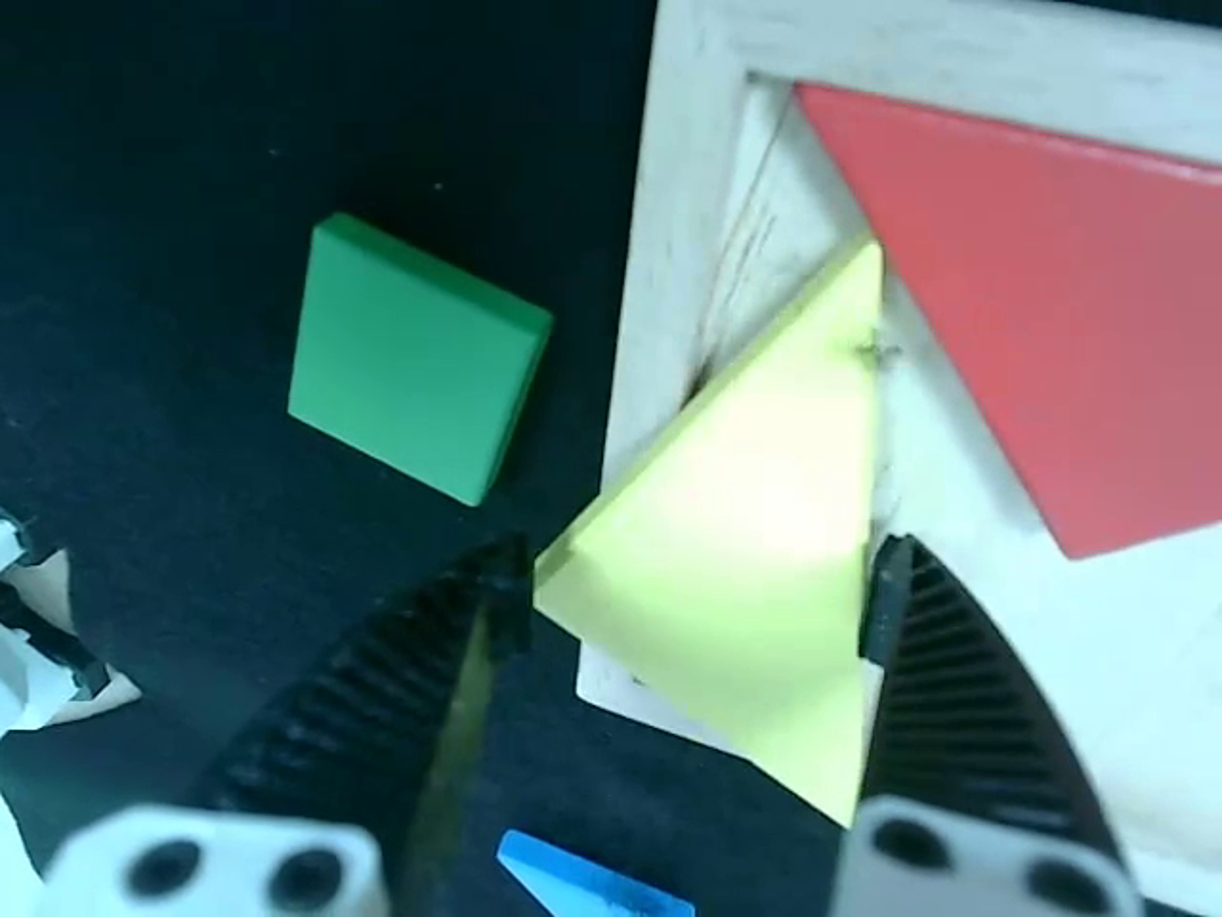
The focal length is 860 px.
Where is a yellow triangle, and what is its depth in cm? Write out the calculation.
Location: (745, 537)
Edge pixels: (577, 520), (867, 532)
Size in pixels = √((867 - 577)² + (532 - 520)²) = 290 px
True size ≈ 4.4 cm
Distance from the camera = focal length × true size / size in pixels = 860 × 4.4 / 290 = 13.0 cm
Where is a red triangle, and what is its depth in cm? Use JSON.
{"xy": [1051, 325], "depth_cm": 10.2}
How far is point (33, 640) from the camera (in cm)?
21.6
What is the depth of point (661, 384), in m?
0.123
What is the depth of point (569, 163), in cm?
11.5
